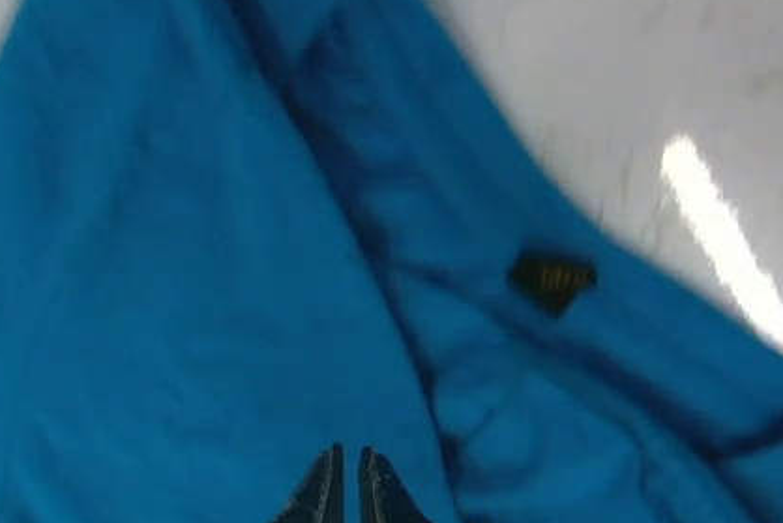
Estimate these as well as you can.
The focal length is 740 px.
<question>Q: distance between the collar label at (x=551, y=276) and the cloth at (x=141, y=289)?</question>
<answer>0.117 m</answer>
<question>For my lab report, what is the width of the collar label at (x=551, y=276)?</question>
<answer>0.017 m</answer>
<question>How far is the cloth at (x=141, y=289) from me, looking through this camera?</question>
<answer>0.215 m</answer>
<question>i need the depth for the collar label at (x=551, y=276)</question>
<answer>0.178 m</answer>
